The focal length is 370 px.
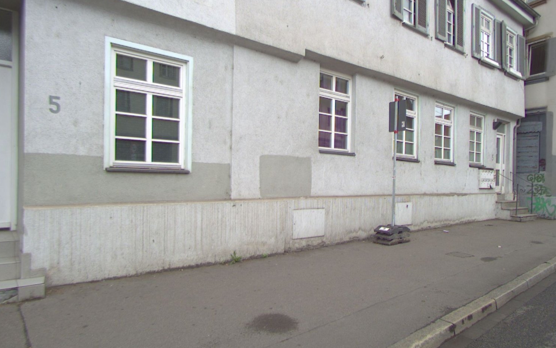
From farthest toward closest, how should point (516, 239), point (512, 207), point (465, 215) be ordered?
point (512, 207) → point (465, 215) → point (516, 239)

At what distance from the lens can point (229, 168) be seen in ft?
19.9

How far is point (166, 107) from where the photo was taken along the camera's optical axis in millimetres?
5556

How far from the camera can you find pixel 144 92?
5.34 m

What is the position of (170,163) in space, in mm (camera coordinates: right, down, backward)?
(-1607, -147, -5593)

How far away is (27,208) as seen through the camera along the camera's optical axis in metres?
4.25

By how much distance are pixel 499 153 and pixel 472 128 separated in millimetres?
2744

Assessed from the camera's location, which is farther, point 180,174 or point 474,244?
point 474,244

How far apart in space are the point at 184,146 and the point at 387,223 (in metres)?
5.05

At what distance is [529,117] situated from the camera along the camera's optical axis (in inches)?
546

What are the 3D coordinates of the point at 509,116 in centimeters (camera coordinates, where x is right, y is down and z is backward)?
(824, -196, -1299)

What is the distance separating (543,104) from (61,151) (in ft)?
50.0

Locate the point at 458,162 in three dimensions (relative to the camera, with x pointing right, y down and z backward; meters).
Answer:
(5.30, -0.33, -10.73)

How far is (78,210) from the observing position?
458cm

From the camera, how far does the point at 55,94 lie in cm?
462

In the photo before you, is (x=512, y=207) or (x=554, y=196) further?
(x=554, y=196)

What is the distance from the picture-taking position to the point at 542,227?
10186 mm

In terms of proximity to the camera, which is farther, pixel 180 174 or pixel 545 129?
pixel 545 129

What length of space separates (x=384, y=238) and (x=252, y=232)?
3.08m

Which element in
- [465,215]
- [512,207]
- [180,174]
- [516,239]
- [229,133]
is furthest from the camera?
[512,207]

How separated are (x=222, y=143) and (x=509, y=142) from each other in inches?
470

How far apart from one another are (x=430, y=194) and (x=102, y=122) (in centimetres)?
801

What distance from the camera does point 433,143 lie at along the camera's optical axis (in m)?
10.00
